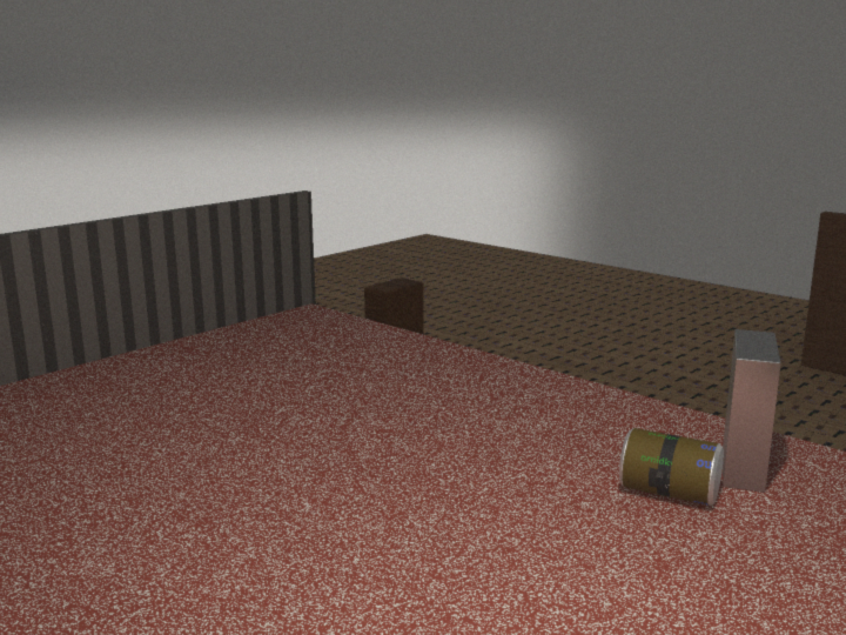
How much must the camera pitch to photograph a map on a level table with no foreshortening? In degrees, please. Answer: 73
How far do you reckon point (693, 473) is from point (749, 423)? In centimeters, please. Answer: 10.3
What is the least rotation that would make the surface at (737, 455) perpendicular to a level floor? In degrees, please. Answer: 0
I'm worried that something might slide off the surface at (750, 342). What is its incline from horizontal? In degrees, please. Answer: 0
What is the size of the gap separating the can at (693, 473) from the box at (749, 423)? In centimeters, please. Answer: 1.1
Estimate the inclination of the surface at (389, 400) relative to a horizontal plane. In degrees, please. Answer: 0
